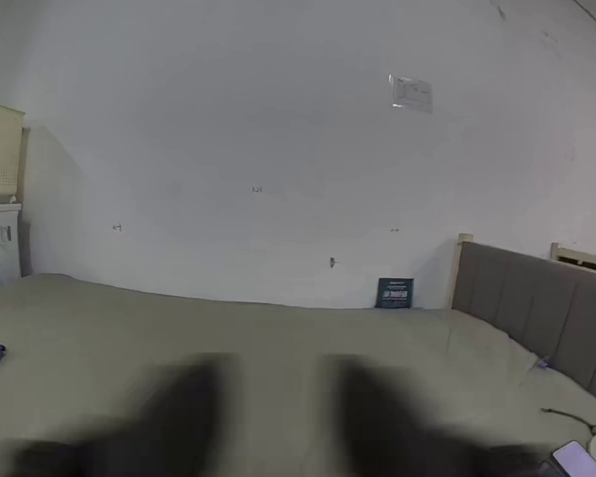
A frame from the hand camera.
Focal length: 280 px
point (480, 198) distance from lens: 1203 millimetres
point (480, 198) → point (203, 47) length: 1495 millimetres
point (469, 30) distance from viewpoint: 1100 millimetres
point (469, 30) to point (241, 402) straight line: 1920 millimetres
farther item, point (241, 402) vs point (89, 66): point (89, 66)
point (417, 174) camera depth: 1172 millimetres
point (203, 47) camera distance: 1056 millimetres
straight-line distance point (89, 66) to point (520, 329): 2166 millimetres
